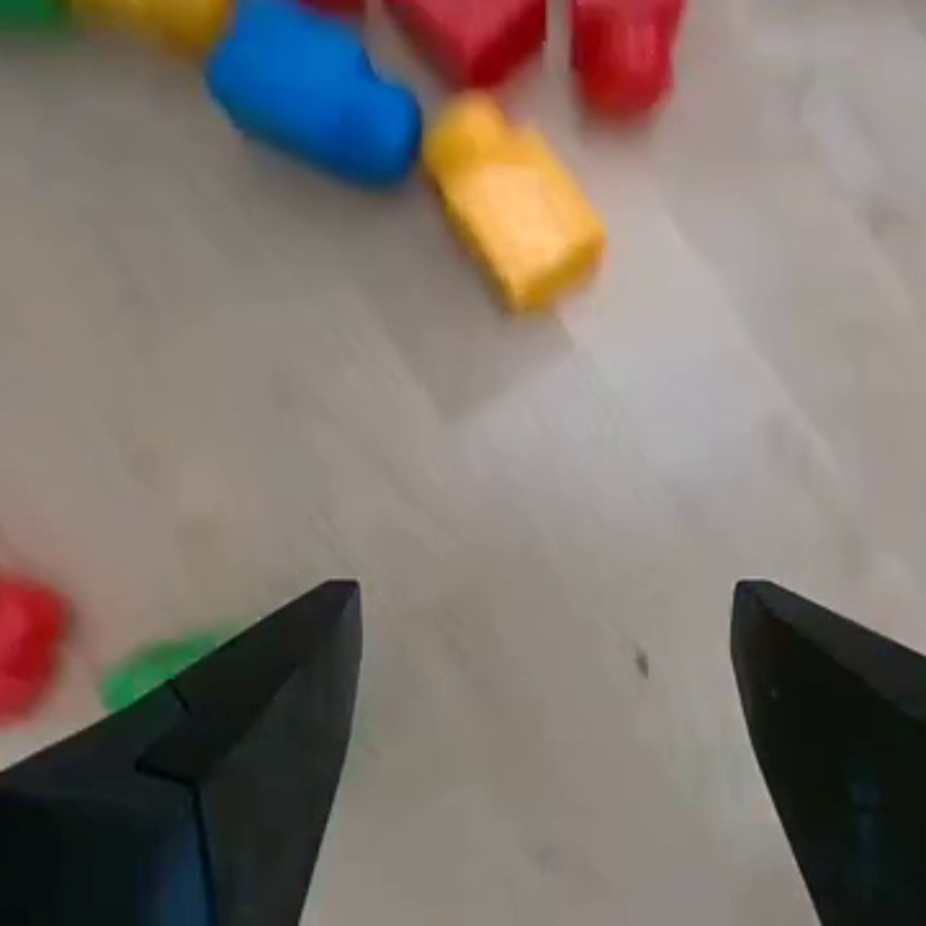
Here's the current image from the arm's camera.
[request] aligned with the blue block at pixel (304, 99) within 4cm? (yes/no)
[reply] no
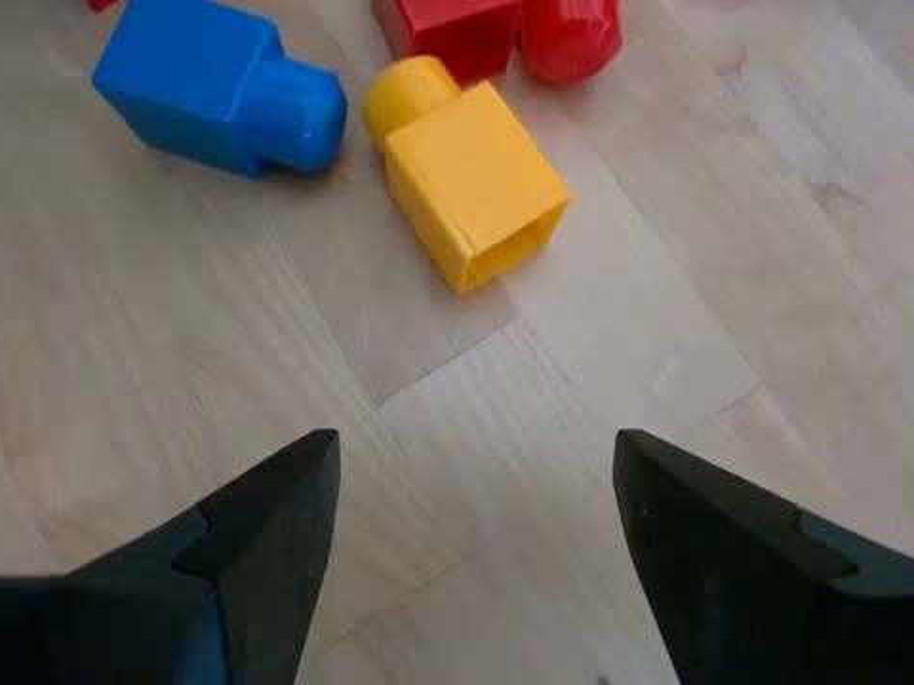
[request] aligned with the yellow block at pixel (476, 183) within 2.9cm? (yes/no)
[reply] no
